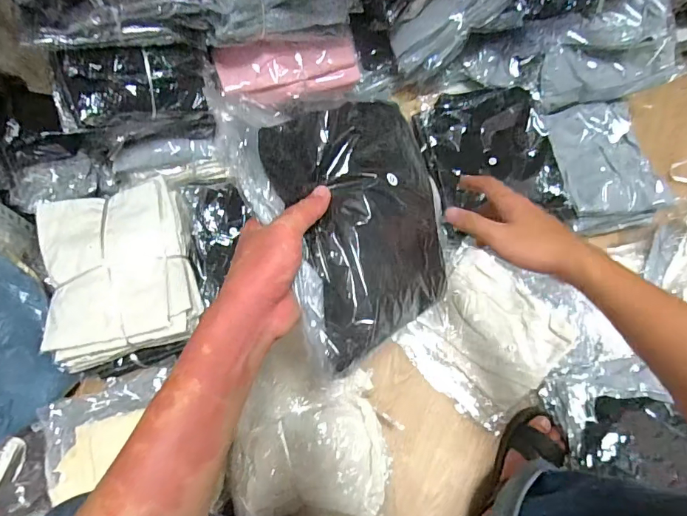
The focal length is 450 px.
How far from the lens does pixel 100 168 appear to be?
78.0cm

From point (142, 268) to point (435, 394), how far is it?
1.718 ft

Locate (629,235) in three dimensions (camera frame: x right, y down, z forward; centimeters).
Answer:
(53.6, -4.2, 84.9)

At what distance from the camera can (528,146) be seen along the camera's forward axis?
2.518 feet

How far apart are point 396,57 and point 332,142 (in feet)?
1.68

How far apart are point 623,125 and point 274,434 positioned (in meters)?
0.82

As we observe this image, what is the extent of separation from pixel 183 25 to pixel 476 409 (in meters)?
0.74

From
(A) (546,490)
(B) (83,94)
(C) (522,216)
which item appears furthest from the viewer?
(B) (83,94)

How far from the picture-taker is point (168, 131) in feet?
2.38

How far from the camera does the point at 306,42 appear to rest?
2.386ft

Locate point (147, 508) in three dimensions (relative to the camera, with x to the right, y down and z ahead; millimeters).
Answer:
(-116, 148, 268)

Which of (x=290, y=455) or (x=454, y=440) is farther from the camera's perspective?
(x=454, y=440)

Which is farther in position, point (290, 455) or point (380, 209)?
point (290, 455)

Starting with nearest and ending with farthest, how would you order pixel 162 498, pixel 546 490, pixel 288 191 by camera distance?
pixel 162 498, pixel 288 191, pixel 546 490

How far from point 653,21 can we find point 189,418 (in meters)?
0.92

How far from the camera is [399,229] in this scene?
0.43 metres

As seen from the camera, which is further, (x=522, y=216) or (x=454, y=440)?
(x=454, y=440)

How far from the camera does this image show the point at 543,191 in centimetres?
75.7

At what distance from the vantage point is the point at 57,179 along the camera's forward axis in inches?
29.52

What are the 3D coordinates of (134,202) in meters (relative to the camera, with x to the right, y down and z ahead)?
(-0.345, -0.091, 0.747)

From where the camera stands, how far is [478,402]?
756 millimetres

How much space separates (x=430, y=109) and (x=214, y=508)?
0.74 metres

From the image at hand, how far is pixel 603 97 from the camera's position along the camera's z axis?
824 mm
